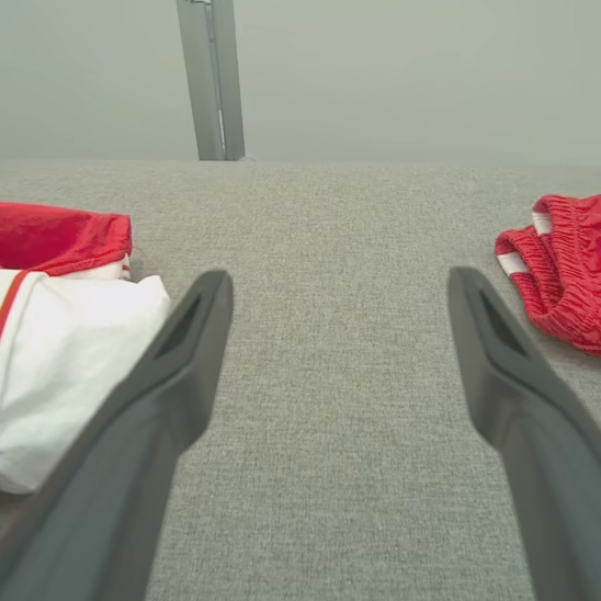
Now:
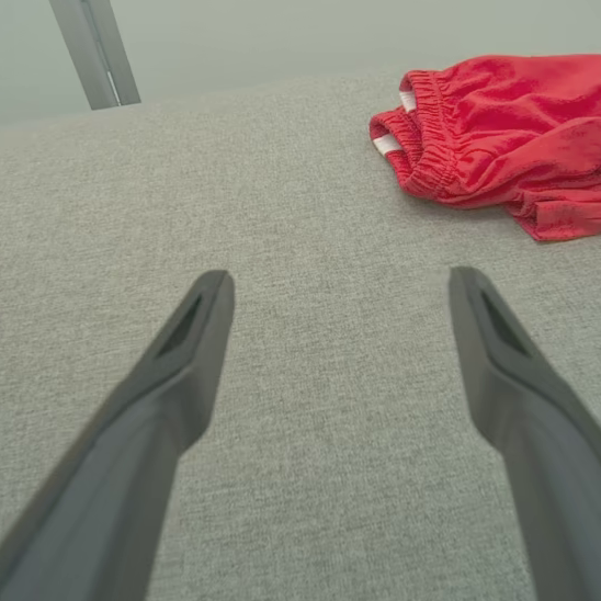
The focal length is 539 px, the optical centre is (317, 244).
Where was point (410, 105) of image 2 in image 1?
[543, 229]
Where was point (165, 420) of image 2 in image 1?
on the gripper
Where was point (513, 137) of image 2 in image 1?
out of view
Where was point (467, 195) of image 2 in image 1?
out of view
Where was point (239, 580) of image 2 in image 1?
out of view
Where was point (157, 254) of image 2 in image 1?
[274, 342]
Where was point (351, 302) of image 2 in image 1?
[474, 442]
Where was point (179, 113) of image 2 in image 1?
[299, 186]
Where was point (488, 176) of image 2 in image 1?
out of view
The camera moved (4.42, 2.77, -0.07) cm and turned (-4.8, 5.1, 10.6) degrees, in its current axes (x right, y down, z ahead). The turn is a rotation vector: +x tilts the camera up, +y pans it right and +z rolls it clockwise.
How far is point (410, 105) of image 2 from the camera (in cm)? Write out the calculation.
Match in image 1: (543, 229)
Lens distortion: small
Corrected for the turn = (543, 229) rotated by (4.8, -5.1, -10.6) degrees = (480, 149)
Disparity in x = 480 - 410 = 70 px
Pixels from centre = 480 - 317 = 163 px
Depth = (focal length * move right - pixels from centre * move ahead) / disparity = (539 * 4.42 - 163 * (-0.07)) / 70 = (2382.38 - (-11.41)) / 70 = 2393.79 / 70 = 34.2 cm
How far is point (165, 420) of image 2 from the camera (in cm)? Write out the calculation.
Match in image 1: it moves with the camera, so can't triangulate
Depth ~ 7.8 cm
